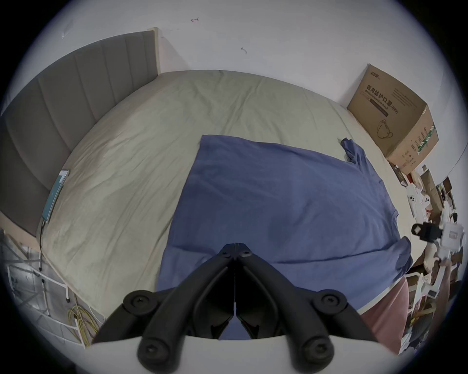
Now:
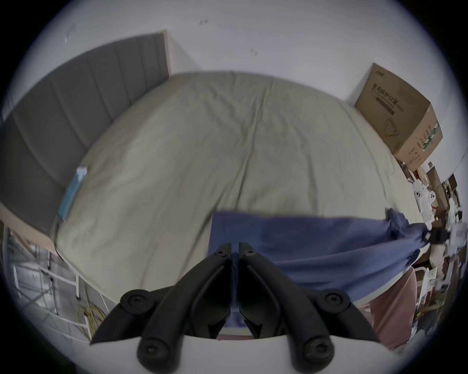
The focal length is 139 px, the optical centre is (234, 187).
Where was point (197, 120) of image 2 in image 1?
[172, 120]
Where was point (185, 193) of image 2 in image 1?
[148, 196]
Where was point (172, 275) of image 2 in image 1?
[133, 279]
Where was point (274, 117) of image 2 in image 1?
[255, 116]
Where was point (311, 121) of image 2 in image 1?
[296, 121]
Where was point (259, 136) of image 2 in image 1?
[233, 136]
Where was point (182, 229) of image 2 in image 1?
[143, 233]
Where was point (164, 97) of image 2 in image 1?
[147, 96]
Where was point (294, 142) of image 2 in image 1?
[273, 142]
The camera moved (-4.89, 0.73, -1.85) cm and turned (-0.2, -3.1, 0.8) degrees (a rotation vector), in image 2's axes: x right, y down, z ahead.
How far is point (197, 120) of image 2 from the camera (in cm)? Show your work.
In image 1: (172, 120)
Lens distortion: too large to triangulate
Estimated depth ≈ 35.2 cm
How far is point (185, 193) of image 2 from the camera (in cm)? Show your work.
In image 1: (148, 196)
Lens distortion: too large to triangulate
Estimated depth ≈ 23.5 cm
